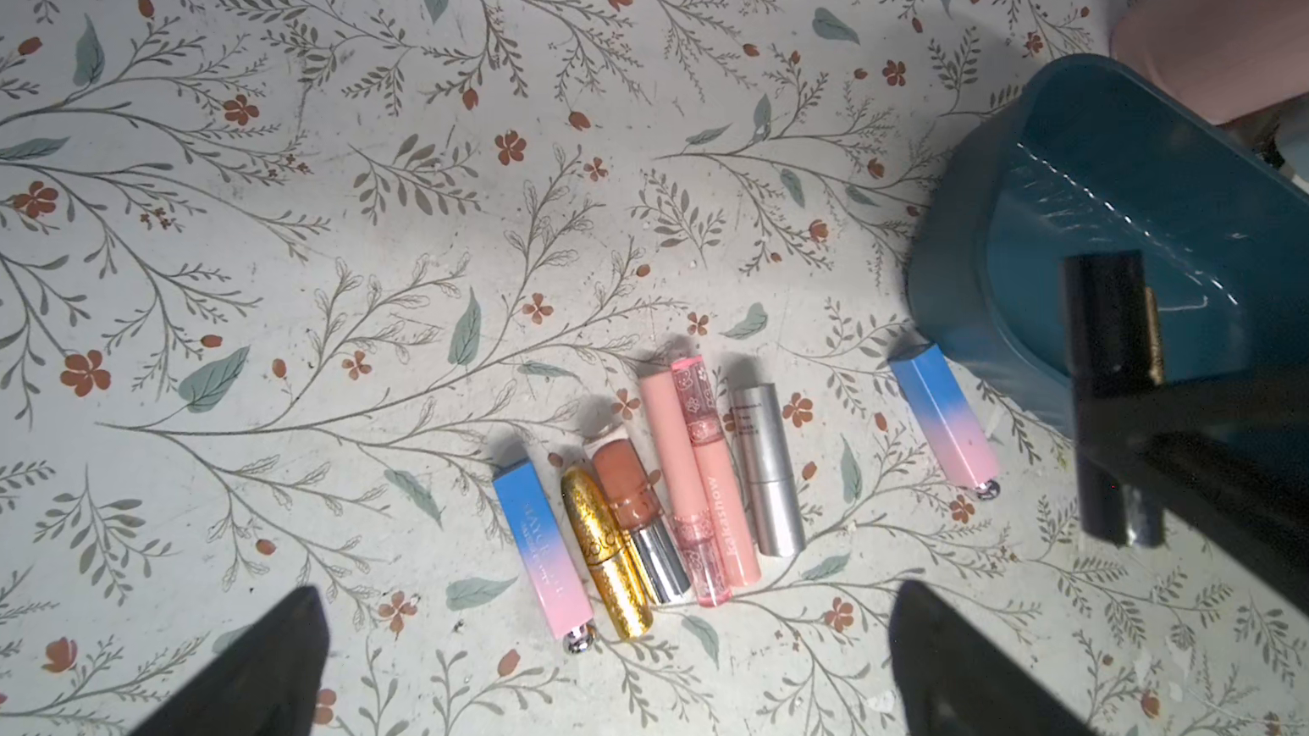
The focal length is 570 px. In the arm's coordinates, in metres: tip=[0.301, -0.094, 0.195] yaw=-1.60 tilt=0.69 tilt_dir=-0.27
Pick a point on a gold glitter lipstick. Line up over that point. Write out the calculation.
Gold glitter lipstick: at (600, 538)
Where the gripper would land: (531, 488)
Offset right in the image ≈ 0.032 m
Offset up in the image ≈ -0.021 m
Image right, in the arm's axes = (cos(yaw), sin(yaw)) = (cos(-1.60), sin(-1.60)) = (-0.029, -1.000)
Image up, in the arm's axes = (-sin(yaw), cos(yaw)) = (1.000, -0.029)
Move = offset right × image right + offset up × image up = 0.032 × (-0.029, -1.000) + (-0.021) × (1.000, -0.029) = (-0.022, -0.031) m
New position = tip + move = (0.301, -0.094) + (-0.022, -0.031) = (0.279, -0.125) m
Distance to move = √((-0.022)² + (-0.031)²) = 0.038 m
Lined up before the move (within 0.02 m)? 0.038 ≥ 0.02, so no
